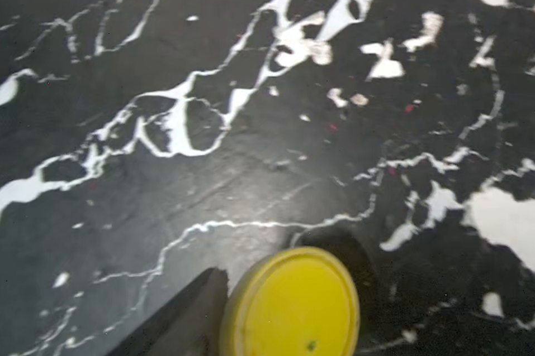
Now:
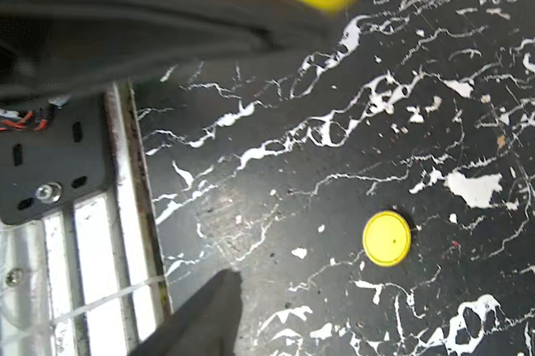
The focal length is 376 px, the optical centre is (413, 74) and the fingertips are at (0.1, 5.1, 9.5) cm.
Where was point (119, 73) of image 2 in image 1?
out of view
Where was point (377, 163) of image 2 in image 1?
[300, 187]
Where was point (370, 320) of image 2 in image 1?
out of view
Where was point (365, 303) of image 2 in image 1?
out of view
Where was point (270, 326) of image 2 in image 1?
out of view
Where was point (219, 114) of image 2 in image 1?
out of view
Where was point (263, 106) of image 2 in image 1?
[36, 80]
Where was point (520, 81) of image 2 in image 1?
out of view
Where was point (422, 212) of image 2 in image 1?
[416, 296]
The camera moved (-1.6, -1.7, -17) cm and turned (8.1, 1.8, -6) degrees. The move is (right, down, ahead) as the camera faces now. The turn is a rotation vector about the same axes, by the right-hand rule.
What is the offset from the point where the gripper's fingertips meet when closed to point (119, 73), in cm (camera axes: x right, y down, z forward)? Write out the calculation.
In image 1: out of view, so can't triangulate
Estimated depth ≈ 7.6 cm
Right of the camera = (x - centre x) · depth / focal length = (119 - 413) · 7.6 / 376 = -5.9 cm
Down from the camera = (y - centre y) · depth / focal length = (73 - 74) · 7.6 / 376 = 0.0 cm
Offset = (right, down, depth) - fingertips = (-5.9, 0.0, 7.6) - (0.1, 5.1, 9.5) = (-6.0, -5.1, -1.9) cm
If I closed now, would that point be between the fingertips? no
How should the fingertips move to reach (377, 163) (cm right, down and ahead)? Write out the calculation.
In image 1: (300, 187)
Lens distortion: small
Corrected for the turn = (300, 187) rotated by (-8.1, -1.8, 6) degrees = (266, 235)
Parallax in x = 266 - 377 = -111 px
Pixels from centre = 266 - 413 = -147 px
Depth = (focal length · move right - pixels from centre · move ahead) / parallax = (376 · (-1.6) - (-147) · (-17)) / (-111) = (-601.6 - 2499) / (-111) = -3100.6 / (-111) = 27.9 cm
Right of the camera ≈ -2.7 cm
Down from the camera ≈ 6.2 cm
Offset = (right, down, depth) - fingertips = (-2.7, 6.2, 27.9) - (0.1, 5.1, 9.5) = (-2.8, 1.1, 18.4) cm
If I closed now, would that point be between the fingertips? no
